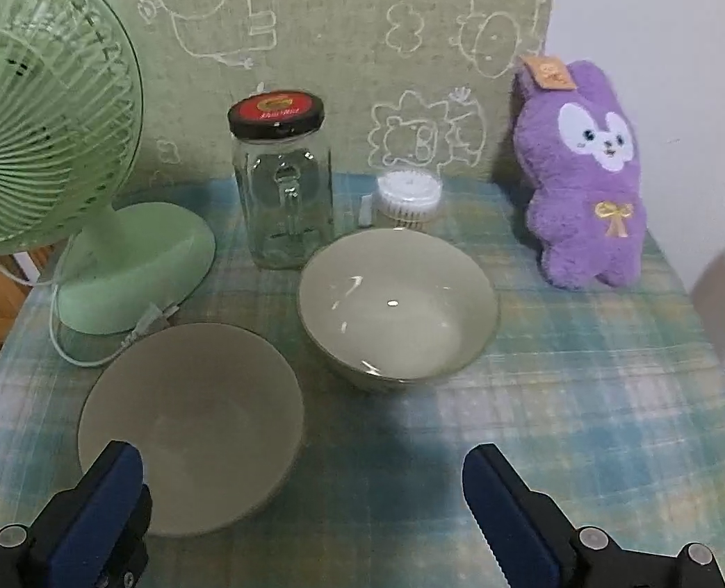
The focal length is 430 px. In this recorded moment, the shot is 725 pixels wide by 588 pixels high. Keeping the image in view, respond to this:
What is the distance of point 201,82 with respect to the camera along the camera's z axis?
36.5 centimetres

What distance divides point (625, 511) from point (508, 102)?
38.4 cm

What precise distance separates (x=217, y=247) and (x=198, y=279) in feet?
0.159

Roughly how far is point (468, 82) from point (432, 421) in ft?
1.052

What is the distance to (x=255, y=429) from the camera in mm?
229

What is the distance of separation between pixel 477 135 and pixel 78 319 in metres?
0.432

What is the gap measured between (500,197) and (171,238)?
1.117ft

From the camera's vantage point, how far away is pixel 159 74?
350mm

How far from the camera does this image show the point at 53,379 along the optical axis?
28.0cm

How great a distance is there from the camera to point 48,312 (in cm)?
32.8

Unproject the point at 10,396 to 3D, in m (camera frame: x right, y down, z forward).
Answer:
(-0.294, 0.082, 0.263)

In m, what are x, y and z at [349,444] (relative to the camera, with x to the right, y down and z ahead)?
(-0.007, 0.096, 0.264)

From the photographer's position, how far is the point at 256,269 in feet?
1.218

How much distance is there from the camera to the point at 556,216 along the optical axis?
13.78 inches

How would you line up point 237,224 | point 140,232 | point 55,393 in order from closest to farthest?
point 55,393 → point 140,232 → point 237,224

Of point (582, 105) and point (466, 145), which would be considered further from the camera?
point (466, 145)

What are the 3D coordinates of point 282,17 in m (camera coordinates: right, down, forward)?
(-0.062, -0.255, 0.327)

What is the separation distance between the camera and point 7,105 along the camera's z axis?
137mm

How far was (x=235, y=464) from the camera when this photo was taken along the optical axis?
221 mm

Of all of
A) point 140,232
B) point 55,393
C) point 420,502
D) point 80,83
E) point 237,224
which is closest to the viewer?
point 80,83

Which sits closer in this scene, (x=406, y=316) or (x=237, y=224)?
(x=406, y=316)

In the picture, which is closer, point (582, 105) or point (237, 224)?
point (582, 105)

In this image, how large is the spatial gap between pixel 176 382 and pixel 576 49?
46.8cm
